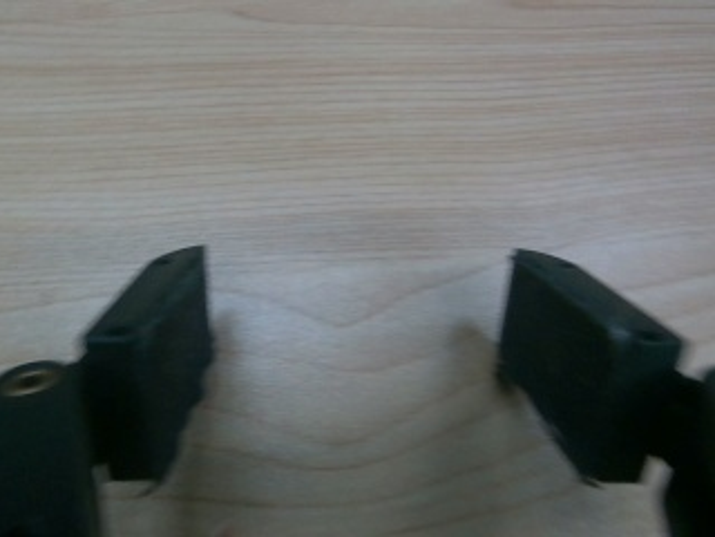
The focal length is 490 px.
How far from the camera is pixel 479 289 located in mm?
115

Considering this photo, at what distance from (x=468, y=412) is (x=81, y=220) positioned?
10.1 centimetres

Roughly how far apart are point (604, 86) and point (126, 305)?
5.80 inches

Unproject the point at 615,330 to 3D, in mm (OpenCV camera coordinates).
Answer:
(34, 8, 67)

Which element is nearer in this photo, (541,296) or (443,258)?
(541,296)

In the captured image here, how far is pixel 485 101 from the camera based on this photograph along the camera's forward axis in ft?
0.470

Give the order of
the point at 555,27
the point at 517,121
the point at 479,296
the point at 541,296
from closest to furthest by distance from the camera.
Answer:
the point at 541,296
the point at 479,296
the point at 517,121
the point at 555,27

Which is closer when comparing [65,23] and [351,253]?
[351,253]

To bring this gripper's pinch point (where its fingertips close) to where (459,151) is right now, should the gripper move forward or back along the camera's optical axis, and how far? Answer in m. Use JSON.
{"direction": "forward", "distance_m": 0.020}

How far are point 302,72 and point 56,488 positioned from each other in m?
0.127

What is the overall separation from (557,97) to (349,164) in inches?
2.61

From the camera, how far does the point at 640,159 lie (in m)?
0.138

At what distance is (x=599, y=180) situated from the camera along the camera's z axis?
13.4cm

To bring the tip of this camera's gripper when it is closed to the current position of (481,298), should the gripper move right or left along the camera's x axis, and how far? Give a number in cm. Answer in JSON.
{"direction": "right", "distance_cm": 2.9}

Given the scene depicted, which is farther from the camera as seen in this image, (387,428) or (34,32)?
(34,32)

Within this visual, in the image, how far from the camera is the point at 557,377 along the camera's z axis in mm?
78

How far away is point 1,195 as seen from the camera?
0.379 feet

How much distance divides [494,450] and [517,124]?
89mm

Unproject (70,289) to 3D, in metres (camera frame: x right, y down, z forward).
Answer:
(-0.066, 0.005, 0.106)

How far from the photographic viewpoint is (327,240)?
118mm

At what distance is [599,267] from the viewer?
12.1 centimetres

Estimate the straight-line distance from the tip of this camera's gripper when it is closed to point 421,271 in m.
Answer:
0.017

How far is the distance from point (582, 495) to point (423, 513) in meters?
0.031

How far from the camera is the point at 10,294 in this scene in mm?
104

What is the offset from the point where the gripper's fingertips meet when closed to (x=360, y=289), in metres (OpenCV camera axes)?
(0.002, -0.003, -0.001)

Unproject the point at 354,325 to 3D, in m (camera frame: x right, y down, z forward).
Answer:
(-0.001, 0.013, 0.109)

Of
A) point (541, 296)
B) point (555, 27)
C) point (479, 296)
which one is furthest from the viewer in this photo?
point (555, 27)
